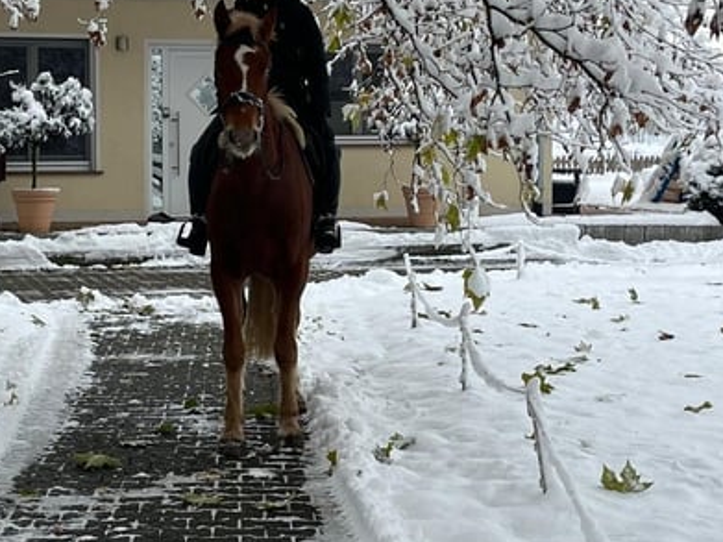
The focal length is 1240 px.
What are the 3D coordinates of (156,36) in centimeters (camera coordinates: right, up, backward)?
(-323, 370, -1934)

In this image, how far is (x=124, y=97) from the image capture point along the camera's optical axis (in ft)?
63.2

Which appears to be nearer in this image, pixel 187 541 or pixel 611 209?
pixel 187 541

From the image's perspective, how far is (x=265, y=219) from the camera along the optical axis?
6.42 meters

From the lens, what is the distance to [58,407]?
24.9 feet

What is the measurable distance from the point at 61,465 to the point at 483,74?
2902 millimetres

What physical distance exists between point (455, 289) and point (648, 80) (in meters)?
7.70

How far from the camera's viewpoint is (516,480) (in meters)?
5.64

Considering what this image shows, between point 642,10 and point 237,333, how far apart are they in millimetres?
3168

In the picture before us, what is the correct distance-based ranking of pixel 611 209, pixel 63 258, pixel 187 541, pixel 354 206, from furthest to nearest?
pixel 611 209 → pixel 354 206 → pixel 63 258 → pixel 187 541

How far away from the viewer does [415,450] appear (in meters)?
6.35

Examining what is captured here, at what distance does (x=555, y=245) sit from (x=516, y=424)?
1001 centimetres

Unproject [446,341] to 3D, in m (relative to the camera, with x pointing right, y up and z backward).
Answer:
(0.64, -0.53, -9.43)

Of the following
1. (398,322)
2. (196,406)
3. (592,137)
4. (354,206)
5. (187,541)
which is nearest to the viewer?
(187,541)

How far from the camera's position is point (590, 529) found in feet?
14.4

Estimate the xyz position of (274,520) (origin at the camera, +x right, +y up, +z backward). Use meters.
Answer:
(-0.38, -1.09, -5.42)

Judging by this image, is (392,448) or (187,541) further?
(392,448)

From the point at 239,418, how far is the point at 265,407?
37.6 inches

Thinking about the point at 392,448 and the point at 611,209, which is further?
the point at 611,209

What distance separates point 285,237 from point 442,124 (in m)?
1.59

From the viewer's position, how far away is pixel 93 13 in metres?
19.2

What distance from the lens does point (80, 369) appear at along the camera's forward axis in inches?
347

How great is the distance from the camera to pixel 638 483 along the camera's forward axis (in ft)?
18.1
